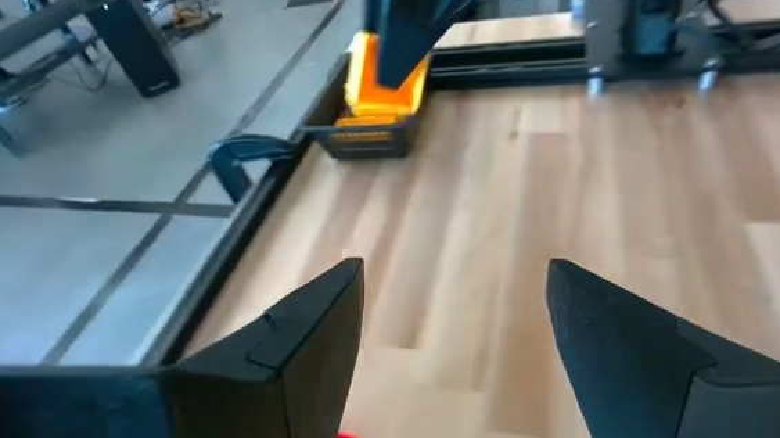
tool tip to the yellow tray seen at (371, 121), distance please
0.375 meters
